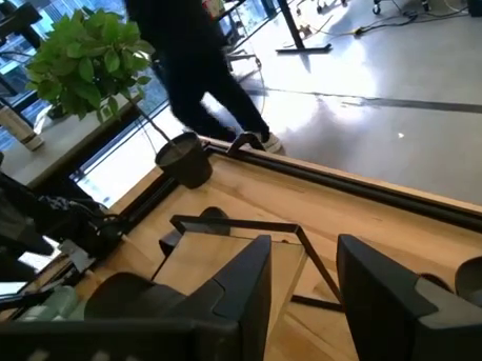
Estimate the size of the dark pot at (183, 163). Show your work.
True span ≈ 11.4 cm
Edge pixels: (172, 145), (206, 179)
Span in pixels = √((206 − 172)² + (179 − 145)²) = 48 px
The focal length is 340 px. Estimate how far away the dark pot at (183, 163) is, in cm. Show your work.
Distance = focal length × true span / span in pixels = 340 × 11.4 / 48 = 80.8 cm
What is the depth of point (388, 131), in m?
2.018
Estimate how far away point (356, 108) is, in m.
2.329
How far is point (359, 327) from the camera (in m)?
0.085
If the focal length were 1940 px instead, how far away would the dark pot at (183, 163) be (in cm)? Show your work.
Distance = focal length × true span / span in pixels = 1940 × 11.4 / 48 = 460.8 cm
